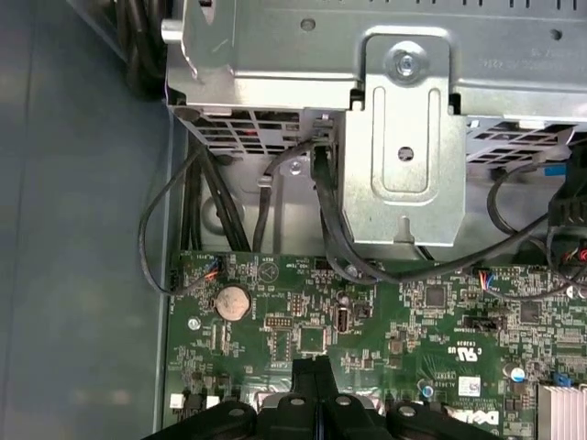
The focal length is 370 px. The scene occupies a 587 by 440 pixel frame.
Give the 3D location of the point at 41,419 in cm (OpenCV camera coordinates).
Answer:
(-7.5, 5.9, 10.8)

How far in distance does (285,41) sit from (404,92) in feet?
0.170

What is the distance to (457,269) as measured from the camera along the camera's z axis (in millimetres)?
213

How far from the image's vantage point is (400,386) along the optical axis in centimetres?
21.8

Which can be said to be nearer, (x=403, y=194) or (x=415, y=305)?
(x=403, y=194)

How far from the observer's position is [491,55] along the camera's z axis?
14.4cm

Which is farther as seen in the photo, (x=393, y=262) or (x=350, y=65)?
(x=393, y=262)

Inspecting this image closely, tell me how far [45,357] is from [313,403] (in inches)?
3.20

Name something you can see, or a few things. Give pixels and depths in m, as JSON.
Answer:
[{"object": "glossy green board", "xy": [413, 313], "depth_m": 0.221}]

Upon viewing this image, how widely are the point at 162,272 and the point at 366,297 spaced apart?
0.403 ft

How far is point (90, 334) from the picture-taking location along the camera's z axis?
13.7 centimetres

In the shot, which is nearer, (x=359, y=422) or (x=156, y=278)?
(x=359, y=422)

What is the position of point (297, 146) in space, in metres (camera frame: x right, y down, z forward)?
(0.003, -0.043, 0.200)

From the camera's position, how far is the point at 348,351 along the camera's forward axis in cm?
22.0

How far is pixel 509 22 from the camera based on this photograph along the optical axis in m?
0.144

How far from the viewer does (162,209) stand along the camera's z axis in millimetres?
212

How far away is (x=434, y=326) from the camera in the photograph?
0.722 feet

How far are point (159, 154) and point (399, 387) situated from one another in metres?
0.196
